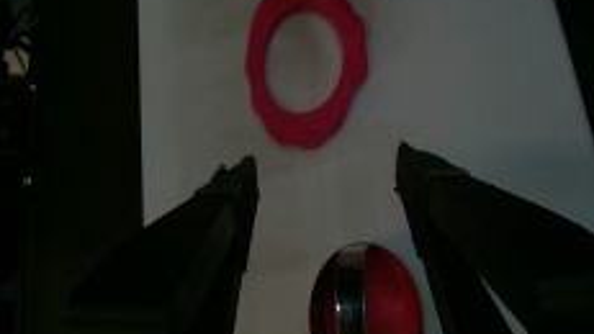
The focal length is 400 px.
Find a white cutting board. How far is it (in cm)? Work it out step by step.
Pixel: (471, 68)
Edge pixels: (145, 190), (571, 71)
Size in pixels = √((571 - 145)² + (190 - 71)²) = 442 px
Actual size ≈ 25.2 cm
Distance = focal length · actual size / size in pixels = 400 · 25.2 / 442 = 22.8 cm
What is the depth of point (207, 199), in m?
0.11
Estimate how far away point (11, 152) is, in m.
0.29
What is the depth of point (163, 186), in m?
0.26
